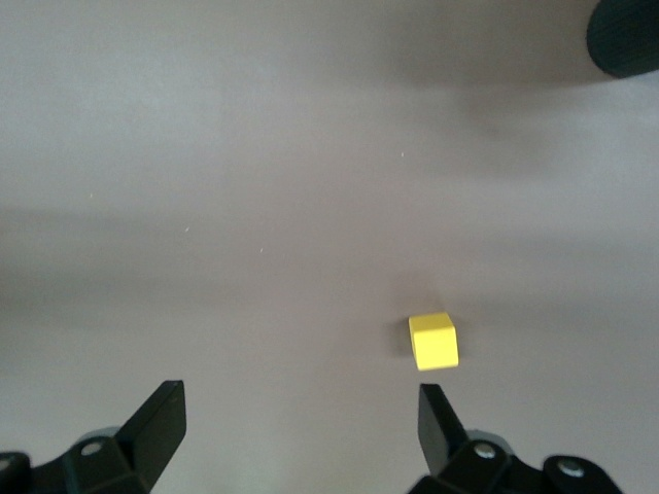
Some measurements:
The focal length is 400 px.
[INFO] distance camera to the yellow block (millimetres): 466
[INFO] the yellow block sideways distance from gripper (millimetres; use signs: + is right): 129
